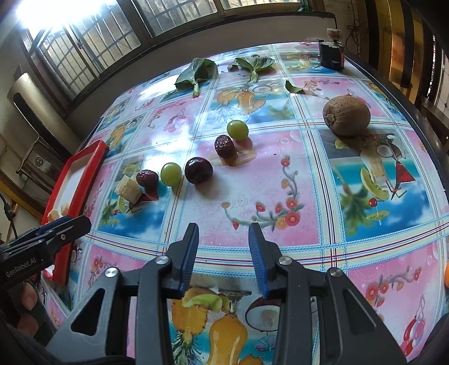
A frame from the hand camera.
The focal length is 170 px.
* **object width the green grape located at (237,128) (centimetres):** 2
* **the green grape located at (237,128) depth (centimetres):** 18
